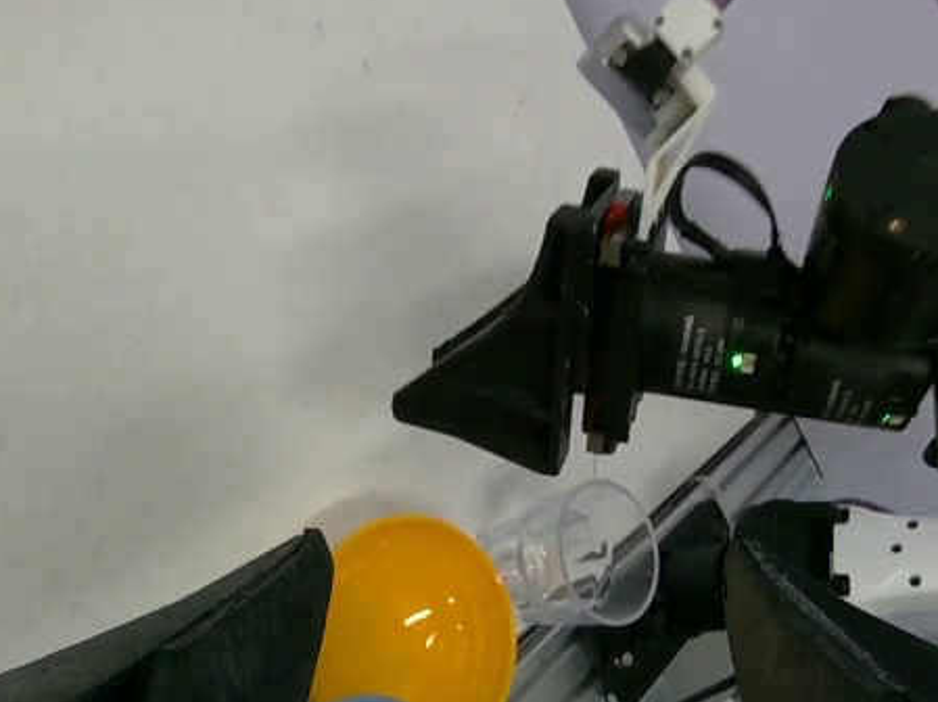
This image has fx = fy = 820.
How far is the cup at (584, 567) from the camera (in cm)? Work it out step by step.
True size ≈ 8.6 cm
Edge pixels: (546, 497), (616, 626)
Size in the image = sqrt((616 - 546)^2 + (626 - 497)^2) = 147 px
Distance from the camera = focal length * true size / size in the image = 820 * 8.6 / 147 = 48.0 cm
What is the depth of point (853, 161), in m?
0.24
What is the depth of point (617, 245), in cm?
27.9
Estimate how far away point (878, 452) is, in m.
0.79
